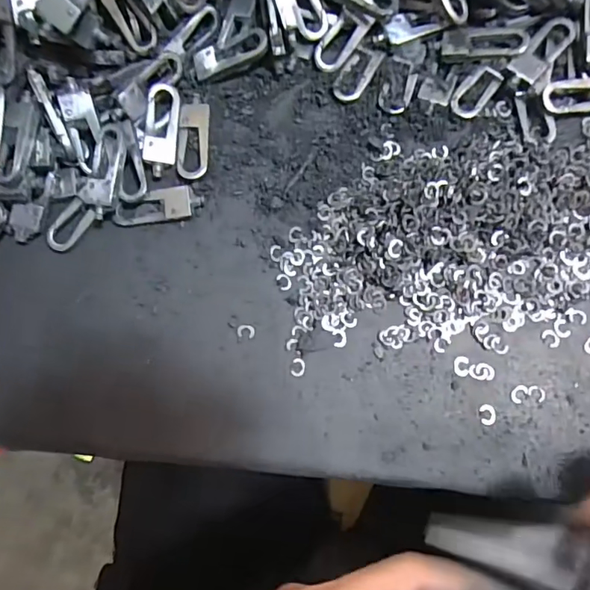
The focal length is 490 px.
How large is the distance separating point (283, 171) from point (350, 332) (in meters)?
0.083

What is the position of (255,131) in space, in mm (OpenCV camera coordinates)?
(-20, -81, 242)

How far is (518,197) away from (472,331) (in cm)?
6.2

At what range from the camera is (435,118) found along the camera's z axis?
0.233 metres

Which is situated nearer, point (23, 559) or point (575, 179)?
point (575, 179)

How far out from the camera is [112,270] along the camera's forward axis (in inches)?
9.29

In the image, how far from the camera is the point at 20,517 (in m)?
0.955

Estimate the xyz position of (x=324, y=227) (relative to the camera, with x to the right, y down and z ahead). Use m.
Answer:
(0.014, -0.031, 0.230)

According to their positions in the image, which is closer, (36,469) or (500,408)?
(500,408)

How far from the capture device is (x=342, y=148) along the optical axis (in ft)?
0.775

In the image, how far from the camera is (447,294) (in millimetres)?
218

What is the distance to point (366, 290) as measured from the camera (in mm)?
221

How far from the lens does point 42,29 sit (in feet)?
0.689

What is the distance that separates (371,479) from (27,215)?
0.653 feet

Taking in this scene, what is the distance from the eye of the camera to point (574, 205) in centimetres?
21.9

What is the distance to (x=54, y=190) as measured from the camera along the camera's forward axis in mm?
238

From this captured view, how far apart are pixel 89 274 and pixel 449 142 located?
0.183 m

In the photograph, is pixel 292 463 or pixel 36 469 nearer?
pixel 292 463

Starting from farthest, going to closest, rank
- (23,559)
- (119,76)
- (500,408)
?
(23,559) → (119,76) → (500,408)

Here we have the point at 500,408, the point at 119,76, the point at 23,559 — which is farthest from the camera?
the point at 23,559

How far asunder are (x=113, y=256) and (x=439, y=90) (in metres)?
0.174

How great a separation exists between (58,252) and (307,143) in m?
0.130

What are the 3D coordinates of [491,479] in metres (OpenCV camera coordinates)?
(0.083, 0.078, 0.208)
